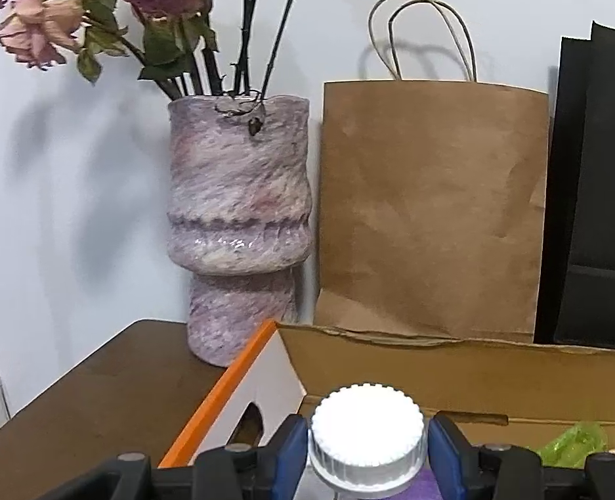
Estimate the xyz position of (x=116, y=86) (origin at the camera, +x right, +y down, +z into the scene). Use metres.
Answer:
(-0.228, -0.196, 0.527)

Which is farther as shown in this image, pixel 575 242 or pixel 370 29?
pixel 370 29

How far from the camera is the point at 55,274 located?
0.61 metres

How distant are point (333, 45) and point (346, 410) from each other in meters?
0.40

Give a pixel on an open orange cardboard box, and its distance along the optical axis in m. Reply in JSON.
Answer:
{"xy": [477, 374], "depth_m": 0.346}

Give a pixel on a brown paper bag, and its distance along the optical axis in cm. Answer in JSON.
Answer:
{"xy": [431, 208], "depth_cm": 40.7}

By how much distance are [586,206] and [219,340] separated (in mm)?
329

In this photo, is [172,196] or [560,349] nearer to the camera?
[560,349]

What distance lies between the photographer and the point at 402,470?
0.436 ft

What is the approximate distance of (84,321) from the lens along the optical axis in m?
0.61

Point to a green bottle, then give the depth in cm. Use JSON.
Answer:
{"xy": [576, 443], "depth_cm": 27.2}

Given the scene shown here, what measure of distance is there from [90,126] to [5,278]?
0.28m

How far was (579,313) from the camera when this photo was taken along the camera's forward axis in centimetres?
34.6

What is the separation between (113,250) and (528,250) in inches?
18.41

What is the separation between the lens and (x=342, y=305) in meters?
0.46

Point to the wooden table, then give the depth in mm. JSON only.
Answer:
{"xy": [97, 393], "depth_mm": 386}

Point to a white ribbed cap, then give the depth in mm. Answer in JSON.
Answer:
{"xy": [367, 439], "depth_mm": 139}

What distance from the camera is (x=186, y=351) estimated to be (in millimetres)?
472

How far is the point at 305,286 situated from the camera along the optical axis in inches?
19.79

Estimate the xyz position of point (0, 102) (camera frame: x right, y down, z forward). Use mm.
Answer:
(-439, -218, 573)

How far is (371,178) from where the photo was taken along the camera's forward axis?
0.43m

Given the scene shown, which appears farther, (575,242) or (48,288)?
(48,288)
